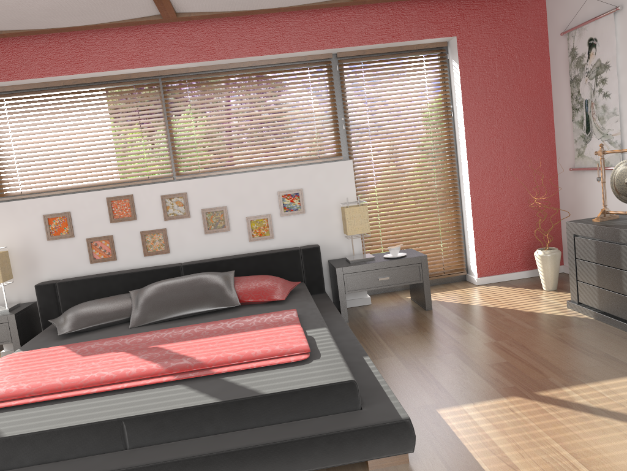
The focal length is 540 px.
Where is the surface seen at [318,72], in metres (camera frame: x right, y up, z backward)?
(0.04, 1.36, -4.55)

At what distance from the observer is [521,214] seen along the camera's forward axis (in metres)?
4.71

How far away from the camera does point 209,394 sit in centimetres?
221

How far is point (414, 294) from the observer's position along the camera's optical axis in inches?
173

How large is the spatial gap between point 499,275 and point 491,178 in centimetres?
84

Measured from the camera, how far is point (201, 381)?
7.75 feet

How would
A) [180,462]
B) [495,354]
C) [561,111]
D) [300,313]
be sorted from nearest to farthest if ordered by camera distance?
[180,462]
[495,354]
[300,313]
[561,111]

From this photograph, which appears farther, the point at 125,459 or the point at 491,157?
the point at 491,157

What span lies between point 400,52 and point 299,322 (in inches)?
108

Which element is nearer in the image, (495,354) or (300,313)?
(495,354)

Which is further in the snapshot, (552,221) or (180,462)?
(552,221)

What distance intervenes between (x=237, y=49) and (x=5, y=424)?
10.3 ft

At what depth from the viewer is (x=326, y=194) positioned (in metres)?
4.39

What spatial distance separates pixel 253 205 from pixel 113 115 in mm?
1360

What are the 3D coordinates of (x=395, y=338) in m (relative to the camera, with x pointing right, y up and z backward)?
(0.54, -0.68, -3.58)

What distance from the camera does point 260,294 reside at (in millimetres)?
3646

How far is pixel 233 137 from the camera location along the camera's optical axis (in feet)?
14.9

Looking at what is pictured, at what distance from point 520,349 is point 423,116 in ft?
7.59

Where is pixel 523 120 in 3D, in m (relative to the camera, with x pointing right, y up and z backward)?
(1.79, 0.98, -4.62)

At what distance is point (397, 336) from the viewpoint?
361cm

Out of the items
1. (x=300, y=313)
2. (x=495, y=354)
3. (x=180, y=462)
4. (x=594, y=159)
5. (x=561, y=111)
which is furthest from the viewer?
(x=561, y=111)

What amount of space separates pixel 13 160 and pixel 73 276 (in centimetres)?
110

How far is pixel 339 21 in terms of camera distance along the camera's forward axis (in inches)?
172
